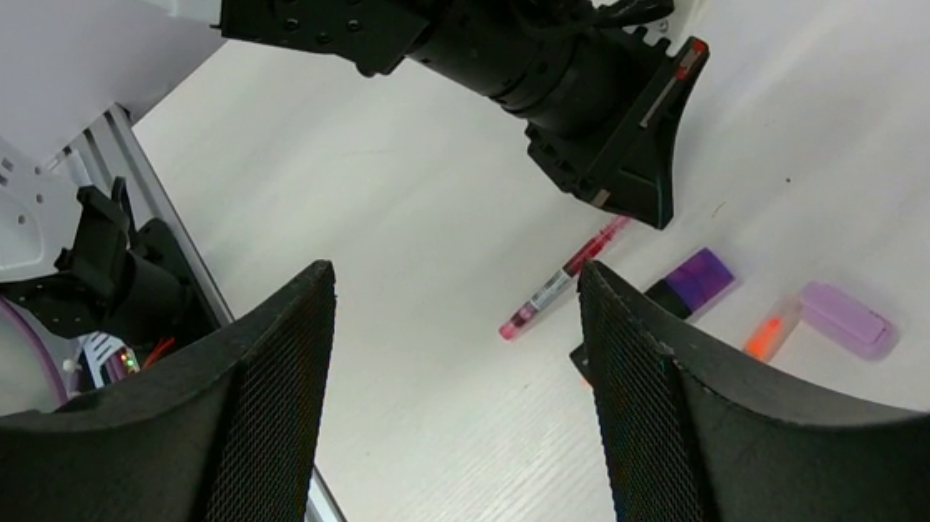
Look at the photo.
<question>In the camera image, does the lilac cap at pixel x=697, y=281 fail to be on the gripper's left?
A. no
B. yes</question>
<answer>B</answer>
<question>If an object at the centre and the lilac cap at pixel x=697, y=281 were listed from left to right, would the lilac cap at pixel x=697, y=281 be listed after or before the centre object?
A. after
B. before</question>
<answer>A</answer>
